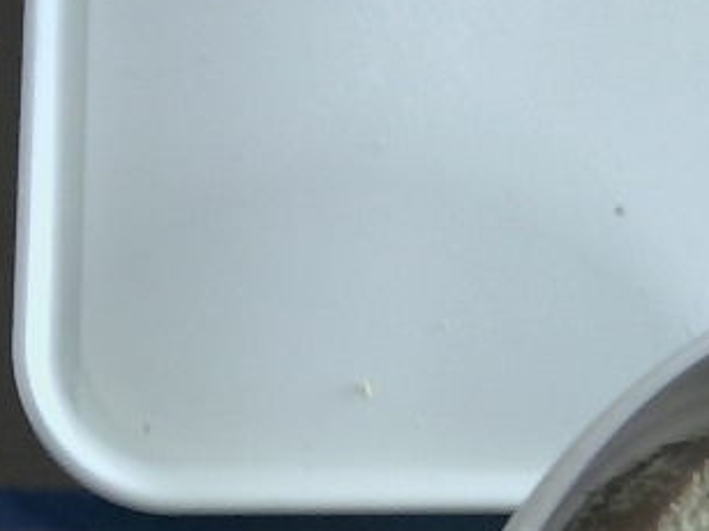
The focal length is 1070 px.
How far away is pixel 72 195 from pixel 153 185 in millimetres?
19

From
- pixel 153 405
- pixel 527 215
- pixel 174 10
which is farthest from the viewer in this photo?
pixel 527 215

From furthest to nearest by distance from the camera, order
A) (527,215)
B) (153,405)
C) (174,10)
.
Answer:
(527,215)
(174,10)
(153,405)

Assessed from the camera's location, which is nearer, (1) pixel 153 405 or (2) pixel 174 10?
(1) pixel 153 405

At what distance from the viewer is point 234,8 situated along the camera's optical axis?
267mm

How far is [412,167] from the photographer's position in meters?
0.27

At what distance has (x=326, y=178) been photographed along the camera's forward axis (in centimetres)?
26.5

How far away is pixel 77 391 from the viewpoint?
230 mm

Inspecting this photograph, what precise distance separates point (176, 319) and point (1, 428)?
0.04m

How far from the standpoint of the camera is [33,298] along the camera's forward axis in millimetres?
226

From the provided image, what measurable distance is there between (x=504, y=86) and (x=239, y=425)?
0.12m

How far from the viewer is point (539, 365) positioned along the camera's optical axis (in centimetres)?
27.3

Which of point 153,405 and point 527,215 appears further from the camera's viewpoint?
point 527,215

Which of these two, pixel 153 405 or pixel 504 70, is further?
pixel 504 70

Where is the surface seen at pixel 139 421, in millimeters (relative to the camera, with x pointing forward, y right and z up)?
(234, -48, -34)

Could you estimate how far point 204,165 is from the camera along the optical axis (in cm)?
25.5

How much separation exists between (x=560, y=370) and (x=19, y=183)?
0.14m

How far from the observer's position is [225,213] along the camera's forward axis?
0.832ft

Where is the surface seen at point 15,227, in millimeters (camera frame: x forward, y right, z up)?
(239, -76, 8)

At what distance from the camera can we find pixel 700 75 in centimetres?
31.0

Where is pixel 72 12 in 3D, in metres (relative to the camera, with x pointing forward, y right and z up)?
(0.252, -0.065, 0.058)

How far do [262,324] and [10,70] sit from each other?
0.266 feet

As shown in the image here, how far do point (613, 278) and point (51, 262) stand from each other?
0.14 meters
